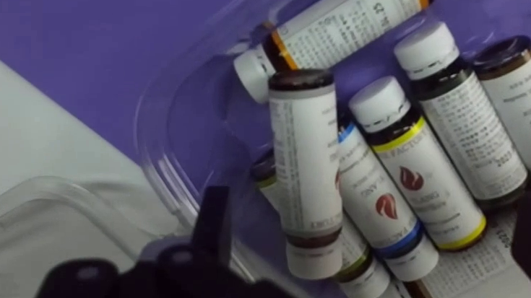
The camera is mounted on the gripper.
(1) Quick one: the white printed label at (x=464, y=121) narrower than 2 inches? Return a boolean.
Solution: True
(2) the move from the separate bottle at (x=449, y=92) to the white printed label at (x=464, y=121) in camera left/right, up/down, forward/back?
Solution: 0.3 inches to the right / 0.4 inches down / 0.1 inches forward
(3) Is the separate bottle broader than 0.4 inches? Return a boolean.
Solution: True
